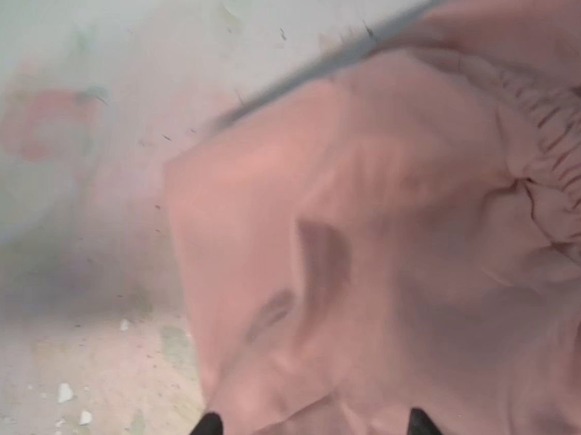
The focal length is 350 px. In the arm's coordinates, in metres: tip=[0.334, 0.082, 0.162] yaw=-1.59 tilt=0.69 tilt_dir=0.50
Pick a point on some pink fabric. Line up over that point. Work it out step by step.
Pink fabric: at (486, 235)
Going straight down, the gripper lands at: (388, 336)
Gap right in the image ≈ 0.054 m
Gap up in the image ≈ 0.054 m
Image right, in the arm's axes = (cos(yaw), sin(yaw)) = (cos(-1.59), sin(-1.59)) = (-0.019, -1.000)
Image up, in the arm's axes = (-sin(yaw), cos(yaw)) = (1.000, -0.019)
Move = gap right × image right + gap up × image up = 0.054 × (-0.019, -1.000) + 0.054 × (1.000, -0.019) = (0.053, -0.055) m
Target = tip + move = (0.334, 0.082) + (0.053, -0.055) = (0.387, 0.027) m
Length of the move = √(0.053² + (-0.055)²) = 0.076 m
Already lined up (within 0.02 m)? 0.076 ≥ 0.02, so no
